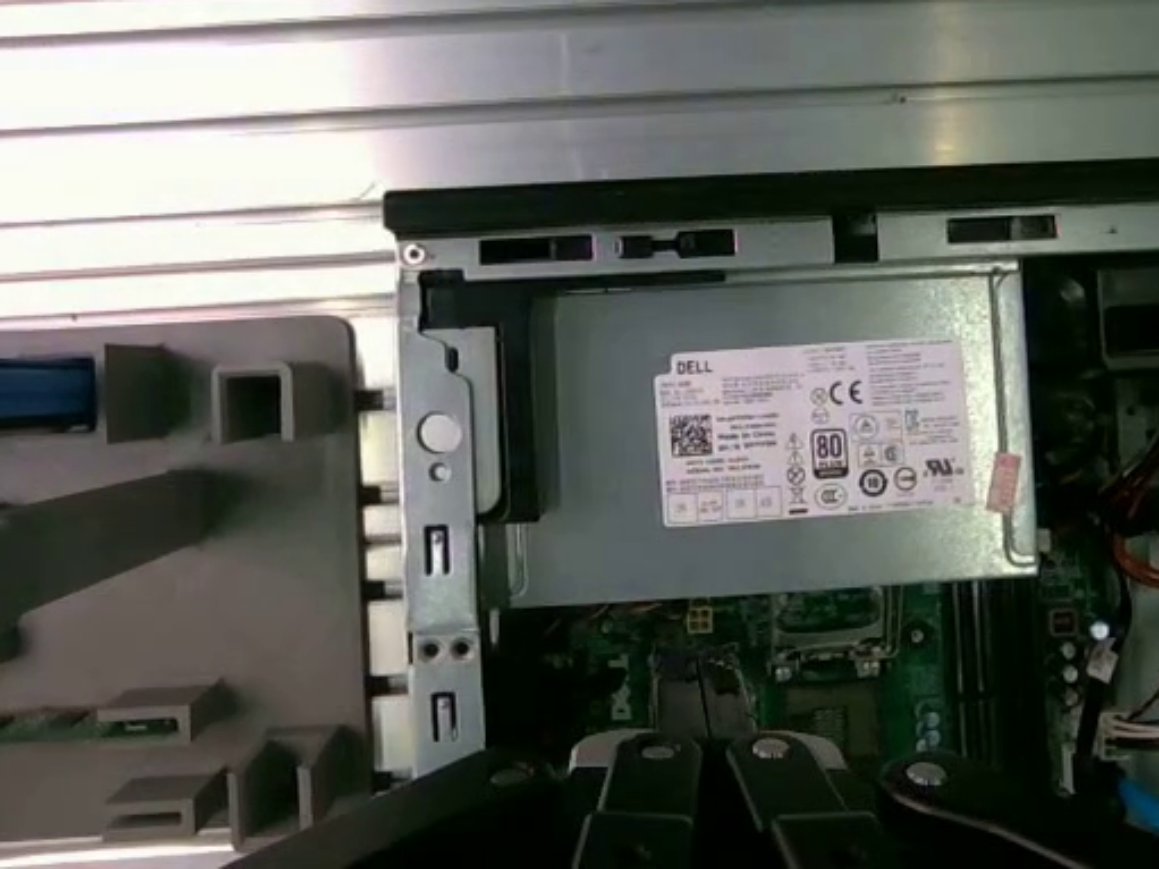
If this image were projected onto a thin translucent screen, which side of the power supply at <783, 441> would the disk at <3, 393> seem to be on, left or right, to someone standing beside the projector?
left
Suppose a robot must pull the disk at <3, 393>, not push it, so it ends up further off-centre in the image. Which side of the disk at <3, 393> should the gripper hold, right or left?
left
